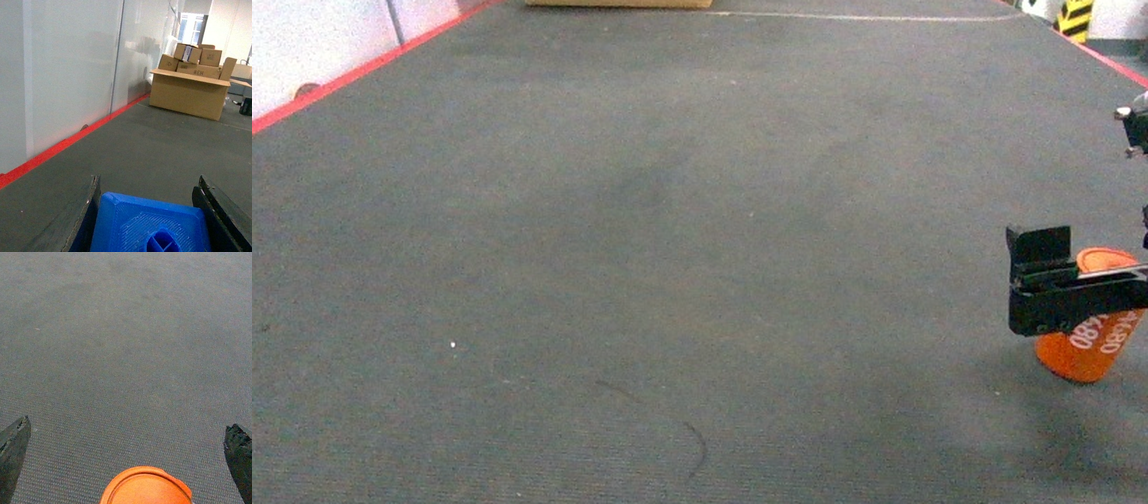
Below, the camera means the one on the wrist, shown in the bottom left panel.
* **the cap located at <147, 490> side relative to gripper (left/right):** right
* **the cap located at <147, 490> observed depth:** 9.5 cm
